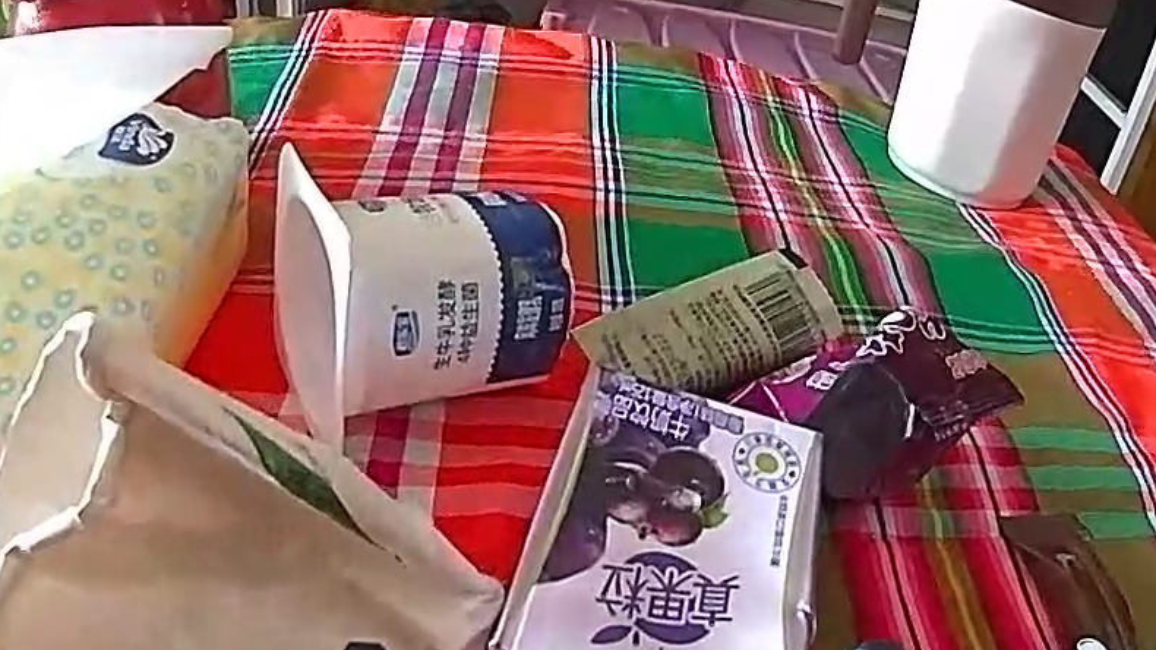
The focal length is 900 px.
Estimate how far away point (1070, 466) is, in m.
0.239
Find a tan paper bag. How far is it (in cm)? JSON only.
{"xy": [170, 539], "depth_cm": 13.3}
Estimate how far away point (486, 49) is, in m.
0.374
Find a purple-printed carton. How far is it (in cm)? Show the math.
Pixel: (648, 644)
Endpoints: (525, 547), (809, 631)
Apparent size = √((809 - 525)² + (631 - 547)²) = 296 px
True size ≈ 5.0 cm
Distance = focal length · true size / apparent size = 900 · 5.0 / 296 = 15.2 cm
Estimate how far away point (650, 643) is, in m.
0.140
